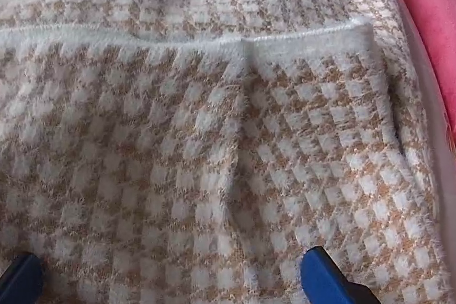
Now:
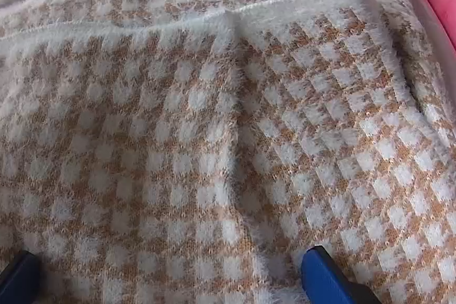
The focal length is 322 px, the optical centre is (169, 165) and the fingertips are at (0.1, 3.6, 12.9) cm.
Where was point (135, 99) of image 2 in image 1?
[145, 112]
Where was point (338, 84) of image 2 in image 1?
[332, 120]
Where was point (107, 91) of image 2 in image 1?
[119, 101]
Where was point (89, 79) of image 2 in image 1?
[102, 87]
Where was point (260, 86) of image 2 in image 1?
[262, 114]
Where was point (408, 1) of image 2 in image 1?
[406, 45]
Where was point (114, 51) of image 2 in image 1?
[129, 63]
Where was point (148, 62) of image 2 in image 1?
[161, 77]
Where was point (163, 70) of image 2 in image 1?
[175, 88]
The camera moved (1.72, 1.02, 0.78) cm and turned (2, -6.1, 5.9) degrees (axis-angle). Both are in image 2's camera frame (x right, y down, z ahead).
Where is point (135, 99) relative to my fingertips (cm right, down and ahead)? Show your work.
In image 1: (145, 112)
Lens distortion: small
Corrected for the turn = (145, 112) rotated by (-2, 6.1, -5.9) degrees = (175, 125)
Parallax in x = 175 - 135 = 40 px
Pixels from centre = 175 - 169 = 6 px
Depth = (focal length * move right - pixels from centre * move ahead) / parallax = (322 * 1.72 - 6 * 0.78) / 40 = (553.84 - 4.68) / 40 = 549.16 / 40 = 13.7 cm
Right of the camera = (x - centre x) * depth / focal length = (135 - 169) * 13.7 / 322 = -1.4 cm
Down from the camera = (y - centre y) * depth / focal length = (99 - 165) * 13.7 / 322 = -2.8 cm
Offset = (right, down, depth) - fingertips = (-1.4, -2.8, 13.7) - (0.1, 3.6, 12.9) = (-1.5, -6.4, 0.8) cm
If I closed now, would that point be between the fingertips? no
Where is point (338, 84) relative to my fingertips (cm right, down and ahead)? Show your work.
In image 1: (332, 120)
Lens distortion: significant, but it mostly cancels in the depth
Corrected for the turn = (332, 120) rotated by (-2, 6.1, -5.9) degrees = (371, 110)
Parallax in x = 371 - 338 = 33 px
Pixels from centre = 371 - 169 = 202 px
Depth = (focal length * move right - pixels from centre * move ahead) / parallax = (322 * 1.72 - 202 * 0.78) / 33 = (553.84 - 157.56) / 33 = 396.28 / 33 = 12.0 cm
Right of the camera ~ 7.1 cm
Down from the camera ~ -3.4 cm
Offset = (right, down, depth) - fingertips = (7.1, -3.4, 12.0) - (0.1, 3.6, 12.9) = (7.0, -7.0, -0.9) cm
If I closed now, would that point be between the fingertips? no
